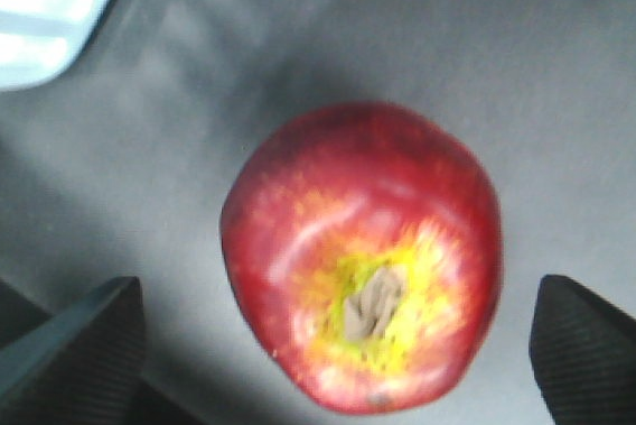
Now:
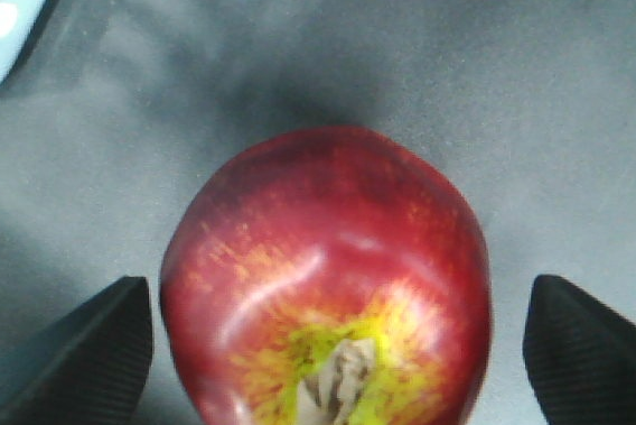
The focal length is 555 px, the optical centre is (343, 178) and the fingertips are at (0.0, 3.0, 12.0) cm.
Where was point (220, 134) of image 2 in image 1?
[262, 110]
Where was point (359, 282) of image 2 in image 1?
[394, 219]
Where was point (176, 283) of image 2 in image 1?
[241, 221]
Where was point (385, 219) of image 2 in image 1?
[416, 171]
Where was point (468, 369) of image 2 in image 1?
[484, 292]
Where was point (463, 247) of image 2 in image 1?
[480, 197]
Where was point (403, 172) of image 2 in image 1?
[430, 137]
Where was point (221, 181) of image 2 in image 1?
[273, 143]
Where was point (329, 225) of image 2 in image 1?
[371, 174]
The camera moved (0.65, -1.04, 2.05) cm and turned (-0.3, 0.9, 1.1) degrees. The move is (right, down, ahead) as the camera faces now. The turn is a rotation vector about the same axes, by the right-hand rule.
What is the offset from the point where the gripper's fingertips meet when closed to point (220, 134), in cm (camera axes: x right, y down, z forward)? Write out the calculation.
Same point in image 1: (262, 110)
Lens distortion: small
Corrected for the turn = (262, 110) rotated by (0.3, -0.9, -1.1) degrees = (252, 109)
Parallax in x = 252 − 220 = 32 px
Pixels from centre = 252 − 343 = -91 px
Depth = (focal length × move right − pixels from centre × move ahead) / parallax = (555 × 0.65 − (-91) × 2.05) / 32 = (360.75 − (-186.55)) / 32 = 547.3 / 32 = 17.1 cm
Right of the camera = (x − centre x) × depth / focal length = (220 − 343) × 17.1 / 555 = -3.8 cm
Down from the camera = (y − centre y) × depth / focal length = (134 − 178) × 17.1 / 555 = -1.4 cm
Offset = (right, down, depth) − fingertips = (-3.8, -1.4, 17.1) − (0.0, 3.0, 12.0) = (-3.8, -4.4, 5.1) cm
Between the fingers? no
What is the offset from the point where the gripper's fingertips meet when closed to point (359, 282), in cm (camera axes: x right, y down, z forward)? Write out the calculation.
Same point in image 1: (394, 219)
Lens distortion: small
Corrected for the turn = (394, 219) rotated by (0.3, -0.9, -1.1) degrees = (386, 215)
Parallax in y = 215 − 282 = -67 px
Pixels from centre = 215 − 178 = 37 px
Depth = (focal length × move down − pixels from centre × move ahead) / parallax = (555 × (-1.04) − 37 × 2.05) / (-67) = (-577.2 − 75.85) / (-67) = -653.05 / (-67) = 9.7 cm
Right of the camera = (x − centre x) × depth / focal length = (359 − 343) × 9.7 / 555 = 0.3 cm
Down from the camera = (y − centre y) × depth / focal length = (282 − 178) × 9.7 / 555 = 1.8 cm
Offset = (right, down, depth) − fingertips = (0.3, 1.8, 9.7) − (0.0, 3.0, 12.0) = (0.3, -1.2, -2.3) cm
Between the fingers? no
